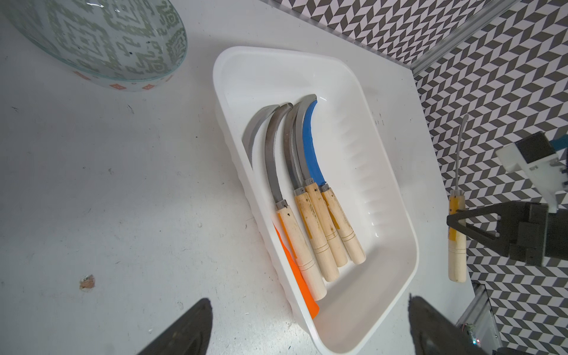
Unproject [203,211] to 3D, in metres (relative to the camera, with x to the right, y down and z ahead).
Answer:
(-0.115, 0.025, 0.236)

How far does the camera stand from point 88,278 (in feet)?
0.572

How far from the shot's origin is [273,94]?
328mm

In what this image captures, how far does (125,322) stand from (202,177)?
0.481 feet

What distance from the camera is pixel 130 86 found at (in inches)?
7.19

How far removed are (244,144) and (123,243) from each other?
0.559 ft

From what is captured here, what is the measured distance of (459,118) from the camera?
0.640 m

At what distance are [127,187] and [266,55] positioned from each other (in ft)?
0.714

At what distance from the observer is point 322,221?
1.027 ft

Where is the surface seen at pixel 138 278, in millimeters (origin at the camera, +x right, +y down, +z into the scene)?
(-158, 81, 192)

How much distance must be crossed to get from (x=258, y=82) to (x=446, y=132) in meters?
0.668

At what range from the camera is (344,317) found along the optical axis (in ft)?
0.877

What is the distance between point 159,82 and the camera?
197 millimetres

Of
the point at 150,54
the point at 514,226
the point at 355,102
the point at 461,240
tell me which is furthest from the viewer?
the point at 355,102

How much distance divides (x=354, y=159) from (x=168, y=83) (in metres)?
0.317

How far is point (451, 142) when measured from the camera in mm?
661

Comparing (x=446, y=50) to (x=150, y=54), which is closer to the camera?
(x=150, y=54)

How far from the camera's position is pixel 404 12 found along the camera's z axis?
501 mm

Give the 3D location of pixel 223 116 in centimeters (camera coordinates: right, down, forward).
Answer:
(-7.8, -7.1, 20.3)

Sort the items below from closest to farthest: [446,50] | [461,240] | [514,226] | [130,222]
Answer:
1. [130,222]
2. [514,226]
3. [461,240]
4. [446,50]

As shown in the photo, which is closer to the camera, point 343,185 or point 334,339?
point 334,339

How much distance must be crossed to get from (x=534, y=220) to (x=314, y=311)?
0.918 feet

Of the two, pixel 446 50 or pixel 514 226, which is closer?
pixel 514 226
